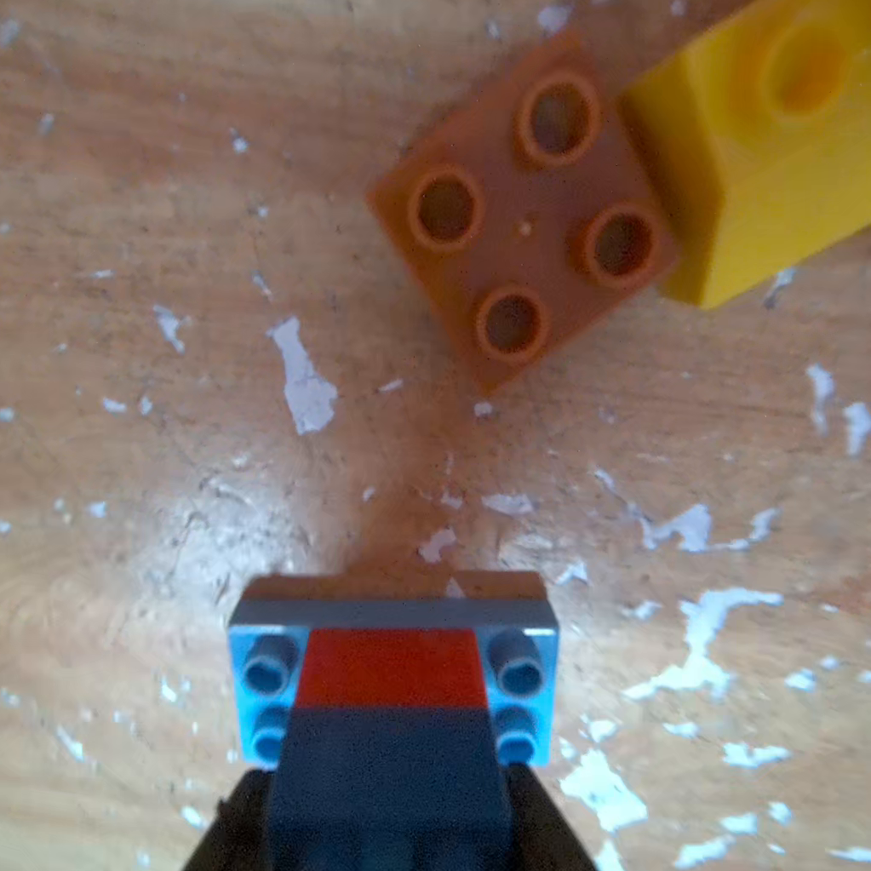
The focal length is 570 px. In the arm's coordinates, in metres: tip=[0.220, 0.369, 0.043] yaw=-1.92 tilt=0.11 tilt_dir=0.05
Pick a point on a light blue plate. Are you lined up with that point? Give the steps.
Light blue plate: pixel (264, 679)
Going straight down, the gripper lands at: (388, 797)
Error right in the picture ~ -0.024 m
Error up in the picture ~ 0.008 m
Picture right, in the arm's axes = (cos(yaw), sin(yaw)) = (cos(-1.92), sin(-1.92)) = (-0.342, -0.940)
Picture up, in the arm's axes = (-sin(yaw), cos(yaw)) = (0.940, -0.342)
Move = error right * picture right + error up * picture up = -0.024 * (-0.342, -0.940) + 0.008 * (0.940, -0.342) = (0.016, 0.020) m
Target = tip + move = (0.220, 0.369) + (0.016, 0.020) = (0.236, 0.389) m
Length of the move = sqrt(0.016**2 + 0.020**2) = 0.026 m
Lined up (within 0.02 m)? 0.026 >= 0.02, so no
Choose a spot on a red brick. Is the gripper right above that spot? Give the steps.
Red brick: pixel (391, 671)
Going straight down, the gripper lands at: (388, 797)
Error right in the picture ~ 0.000 m
Error up in the picture ~ 0.017 m
Picture right, in the arm's axes = (cos(yaw), sin(yaw)) = (cos(-1.92), sin(-1.92)) = (-0.342, -0.940)
Picture up, in the arm's axes = (-sin(yaw), cos(yaw)) = (0.940, -0.342)
Move = error right * picture right + error up * picture up = 0.000 * (-0.342, -0.940) + 0.017 * (0.940, -0.342) = (0.016, -0.006) m
Target = tip + move = (0.220, 0.369) + (0.016, -0.006) = (0.236, 0.363) m
Length of the move = sqrt(0.016**2 + (-0.006)**2) = 0.017 m
Lined up (within 0.02 m)? 0.017 < 0.02, so yes
